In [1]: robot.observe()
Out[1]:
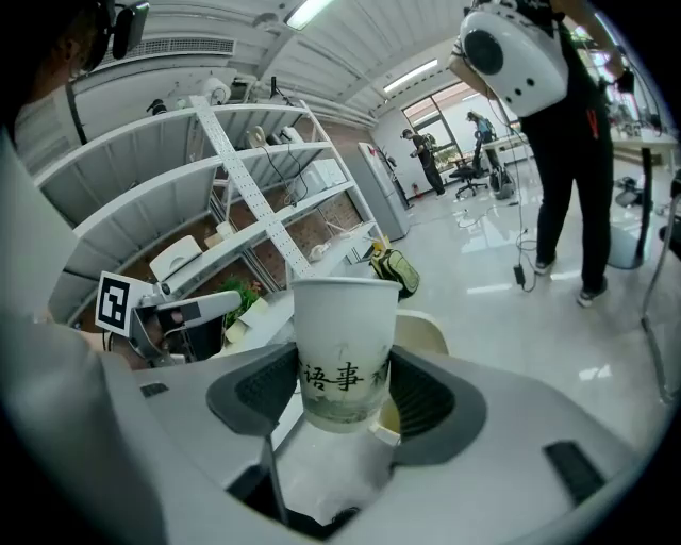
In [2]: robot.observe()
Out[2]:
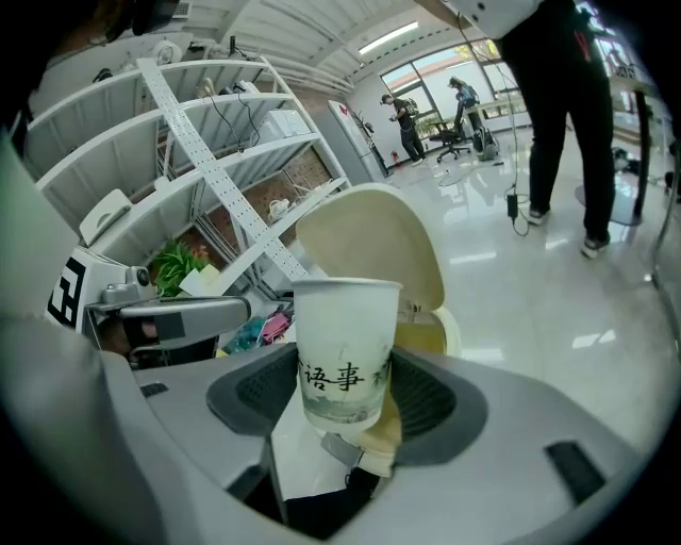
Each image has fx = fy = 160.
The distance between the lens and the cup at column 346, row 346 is seven centimetres.
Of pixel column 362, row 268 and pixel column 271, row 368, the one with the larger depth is pixel column 362, row 268.
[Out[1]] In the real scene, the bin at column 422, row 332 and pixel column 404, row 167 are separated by four hundred ninety-five centimetres, point to point.
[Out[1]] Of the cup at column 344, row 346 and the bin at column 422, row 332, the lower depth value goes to the cup.
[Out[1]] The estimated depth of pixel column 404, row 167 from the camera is three hundred ninety centimetres.
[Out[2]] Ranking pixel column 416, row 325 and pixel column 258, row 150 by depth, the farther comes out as pixel column 258, row 150.
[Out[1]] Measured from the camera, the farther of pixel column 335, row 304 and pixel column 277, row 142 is pixel column 277, row 142.
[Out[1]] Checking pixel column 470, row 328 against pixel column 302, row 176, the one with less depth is pixel column 470, row 328.
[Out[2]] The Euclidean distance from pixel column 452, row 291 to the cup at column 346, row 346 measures seventy-eight centimetres.
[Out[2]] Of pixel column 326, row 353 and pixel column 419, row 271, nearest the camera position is pixel column 326, row 353.
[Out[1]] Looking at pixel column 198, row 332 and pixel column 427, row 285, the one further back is pixel column 427, row 285.
